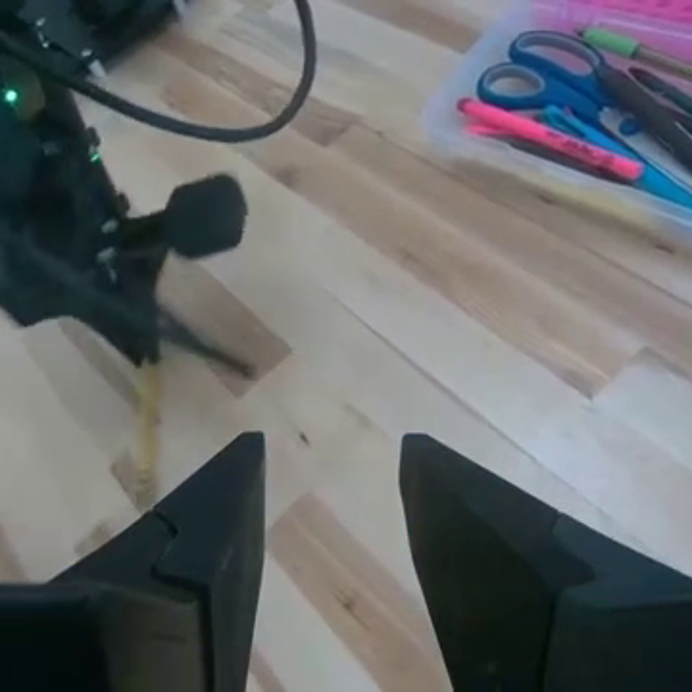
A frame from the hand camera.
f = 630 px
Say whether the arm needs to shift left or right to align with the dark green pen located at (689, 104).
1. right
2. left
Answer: 1
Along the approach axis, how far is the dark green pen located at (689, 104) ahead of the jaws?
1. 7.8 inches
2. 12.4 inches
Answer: 2
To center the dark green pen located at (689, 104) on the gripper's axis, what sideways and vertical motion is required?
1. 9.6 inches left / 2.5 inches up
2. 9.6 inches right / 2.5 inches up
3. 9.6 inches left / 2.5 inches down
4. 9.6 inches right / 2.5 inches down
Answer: 2
